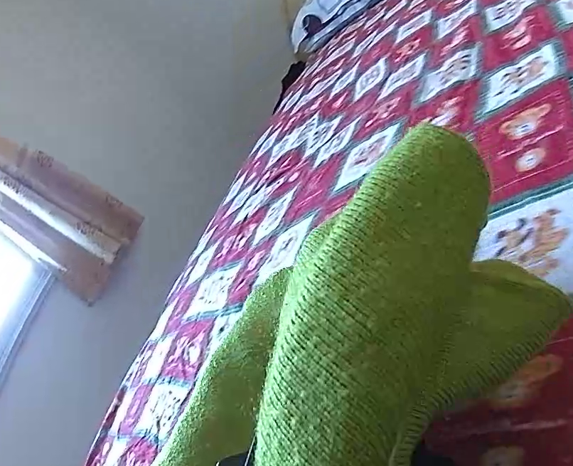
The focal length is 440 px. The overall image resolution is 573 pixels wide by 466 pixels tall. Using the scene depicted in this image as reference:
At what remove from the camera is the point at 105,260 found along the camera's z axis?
1.444 metres

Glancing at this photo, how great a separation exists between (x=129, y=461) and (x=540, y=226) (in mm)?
572

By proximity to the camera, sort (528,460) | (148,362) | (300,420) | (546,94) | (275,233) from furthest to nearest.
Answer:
(148,362) > (275,233) > (546,94) > (528,460) > (300,420)

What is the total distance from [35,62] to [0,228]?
754mm

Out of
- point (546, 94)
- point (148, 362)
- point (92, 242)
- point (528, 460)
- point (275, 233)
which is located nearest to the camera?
point (528, 460)

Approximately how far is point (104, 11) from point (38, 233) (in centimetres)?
119.6

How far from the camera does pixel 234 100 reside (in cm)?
211.7

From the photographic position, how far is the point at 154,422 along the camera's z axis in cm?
52.1

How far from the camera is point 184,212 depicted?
69.49 inches

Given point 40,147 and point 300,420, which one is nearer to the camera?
point 300,420

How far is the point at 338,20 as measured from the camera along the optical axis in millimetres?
1250

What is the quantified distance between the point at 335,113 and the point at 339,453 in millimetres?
646

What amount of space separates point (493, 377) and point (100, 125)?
72.94 inches

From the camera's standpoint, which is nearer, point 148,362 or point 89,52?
point 148,362

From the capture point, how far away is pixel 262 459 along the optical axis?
81mm

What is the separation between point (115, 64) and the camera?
1.815 meters

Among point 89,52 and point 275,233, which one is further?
point 89,52

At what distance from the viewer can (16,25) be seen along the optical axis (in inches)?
61.81

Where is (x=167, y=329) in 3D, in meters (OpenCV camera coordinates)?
(-0.203, 0.157, 0.709)

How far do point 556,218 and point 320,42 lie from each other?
1.301 meters

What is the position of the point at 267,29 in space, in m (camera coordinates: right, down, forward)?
(-0.098, -0.894, 1.774)

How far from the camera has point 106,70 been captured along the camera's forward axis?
1780 millimetres

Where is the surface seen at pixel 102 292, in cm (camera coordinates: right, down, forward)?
(-68.7, 19.5, 151.7)
